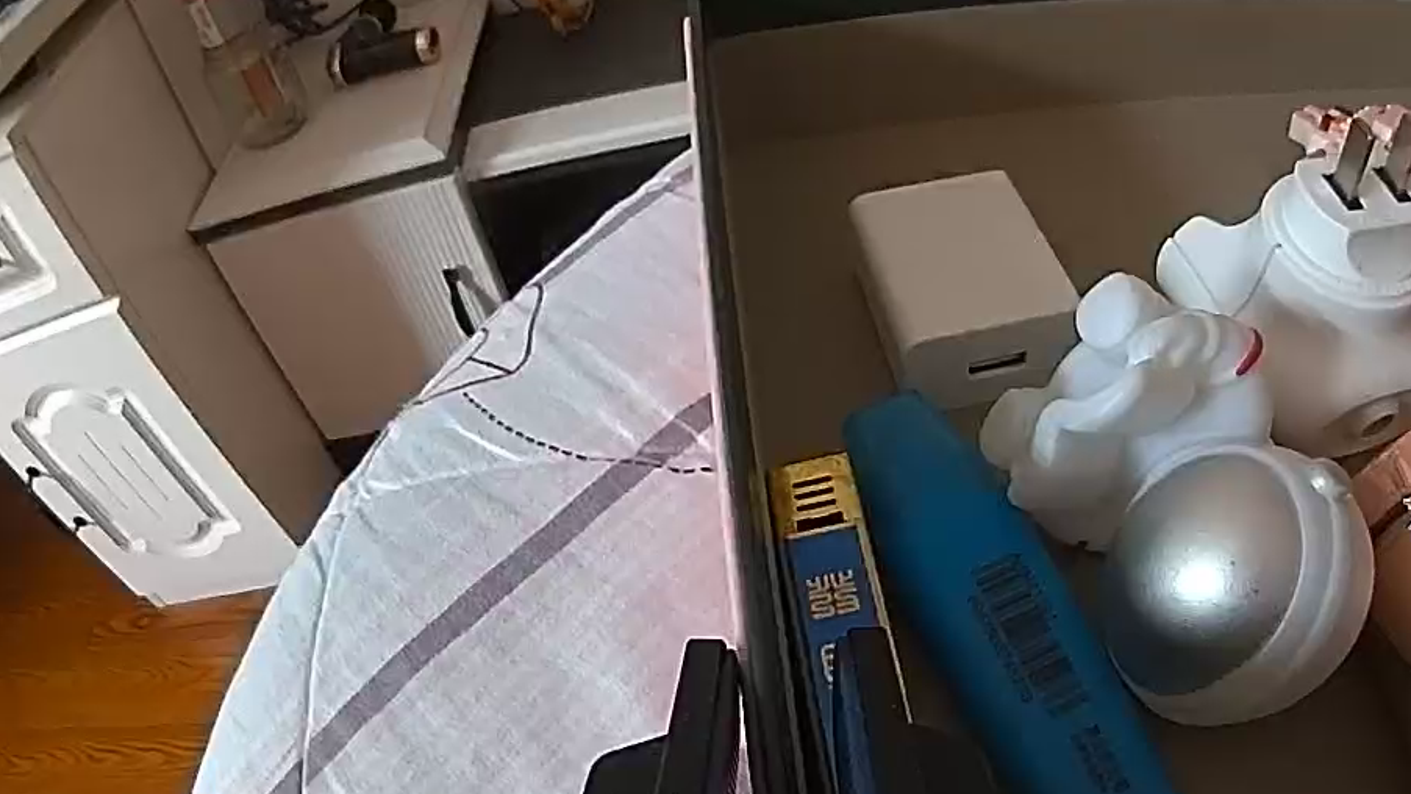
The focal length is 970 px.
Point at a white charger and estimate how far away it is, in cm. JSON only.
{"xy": [966, 285], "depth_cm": 18.8}
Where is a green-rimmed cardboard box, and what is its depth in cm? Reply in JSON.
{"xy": [1130, 80], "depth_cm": 25.6}
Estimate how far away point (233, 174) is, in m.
0.880
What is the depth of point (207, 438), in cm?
84.9
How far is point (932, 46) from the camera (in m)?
0.245
